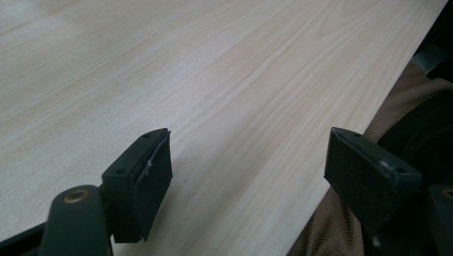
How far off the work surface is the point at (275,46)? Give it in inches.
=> 0.0
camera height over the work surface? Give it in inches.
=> 4.9
